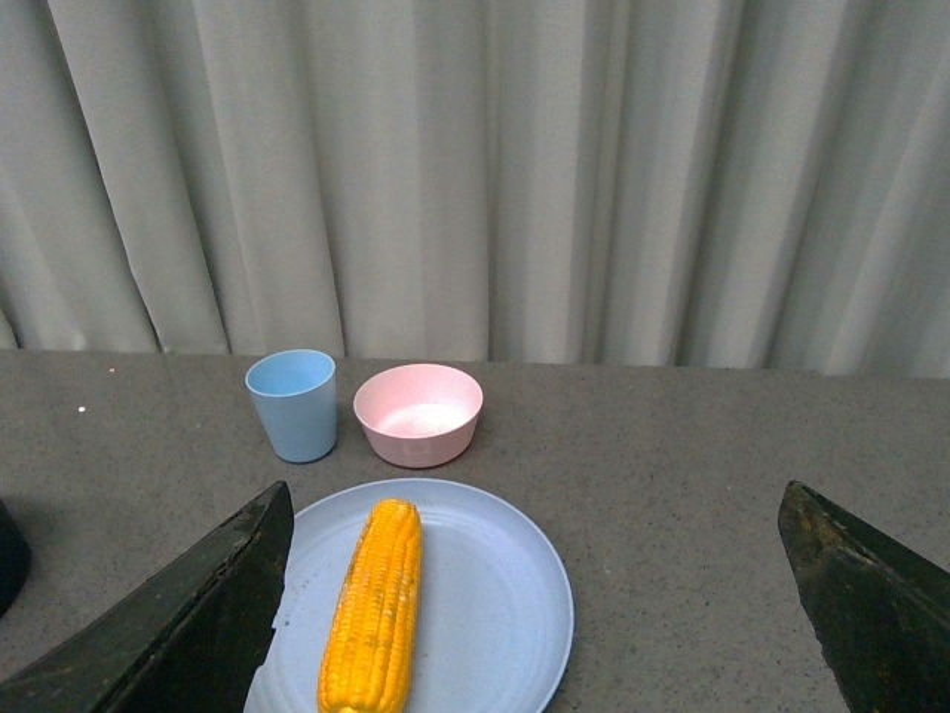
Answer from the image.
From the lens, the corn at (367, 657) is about 31.8 cm away.
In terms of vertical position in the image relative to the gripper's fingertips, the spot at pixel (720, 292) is further up.
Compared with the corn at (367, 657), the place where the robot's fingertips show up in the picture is higher.
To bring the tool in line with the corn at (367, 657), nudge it left.
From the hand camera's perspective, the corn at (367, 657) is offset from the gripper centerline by 22.7 cm down.
